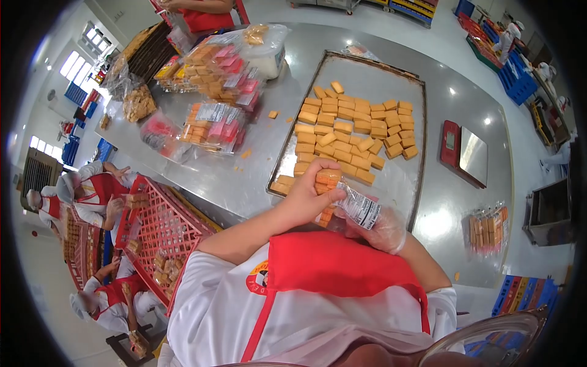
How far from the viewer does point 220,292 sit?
0.185 meters

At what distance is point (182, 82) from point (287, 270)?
27.76 inches

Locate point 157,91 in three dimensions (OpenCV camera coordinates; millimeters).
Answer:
(-639, -430, 597)

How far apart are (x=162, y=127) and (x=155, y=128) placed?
0.025 meters

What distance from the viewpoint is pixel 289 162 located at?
0.389 metres

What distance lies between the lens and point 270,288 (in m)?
0.195

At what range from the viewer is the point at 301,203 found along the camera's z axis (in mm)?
272

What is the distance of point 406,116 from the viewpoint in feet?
1.257

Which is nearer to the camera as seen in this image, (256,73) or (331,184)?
(331,184)

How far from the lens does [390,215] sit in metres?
0.258

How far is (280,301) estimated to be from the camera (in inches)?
7.18

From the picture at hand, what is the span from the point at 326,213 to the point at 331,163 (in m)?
0.088

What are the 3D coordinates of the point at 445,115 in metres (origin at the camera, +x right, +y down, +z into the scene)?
(1.699, -0.797, 1.541)

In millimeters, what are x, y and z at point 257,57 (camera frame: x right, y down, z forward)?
(-101, -324, 388)

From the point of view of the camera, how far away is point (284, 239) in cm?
27.5

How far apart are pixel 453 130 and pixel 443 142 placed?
6.2 cm

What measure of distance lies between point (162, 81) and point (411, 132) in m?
0.875

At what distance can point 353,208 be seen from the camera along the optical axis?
0.878 feet

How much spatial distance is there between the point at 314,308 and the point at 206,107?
44.8cm
